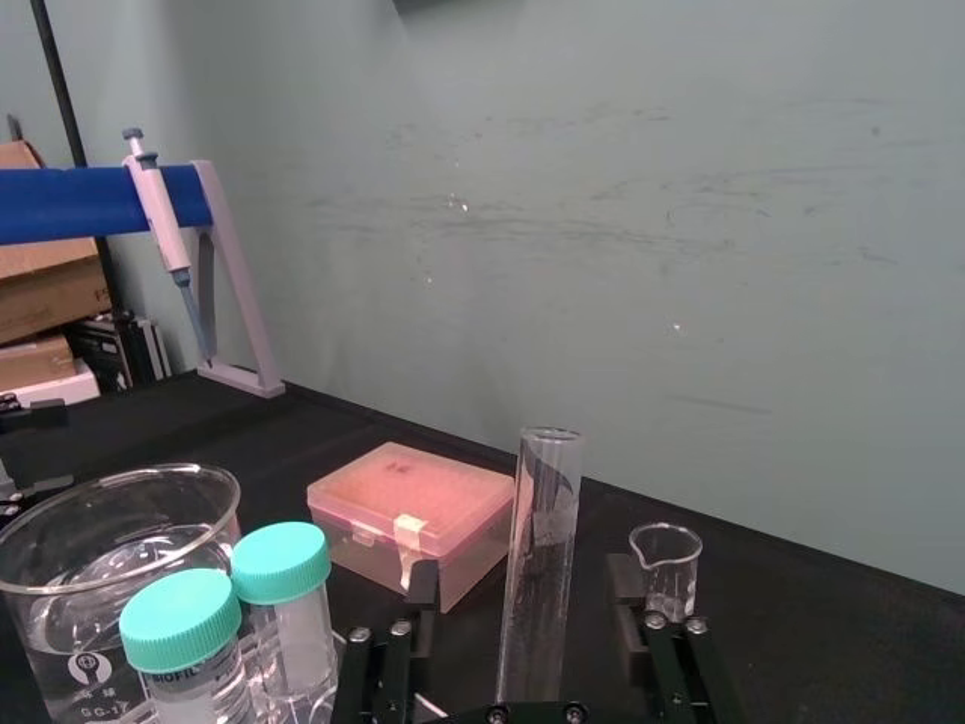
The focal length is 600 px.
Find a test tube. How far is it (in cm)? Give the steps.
Pixel: (548, 466)
Endpoints: (509, 563), (570, 568)
Apparent span = √((570 - 509)² + (568 - 563)²) = 61 px
Real span ≈ 1.7 cm
Distance from the camera = focal length × real span / apparent span = 600 × 1.7 / 61 = 16.7 cm
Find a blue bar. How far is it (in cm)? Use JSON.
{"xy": [49, 204], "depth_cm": 55.7}
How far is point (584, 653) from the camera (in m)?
0.323
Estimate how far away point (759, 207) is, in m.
0.612
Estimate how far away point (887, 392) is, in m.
0.587
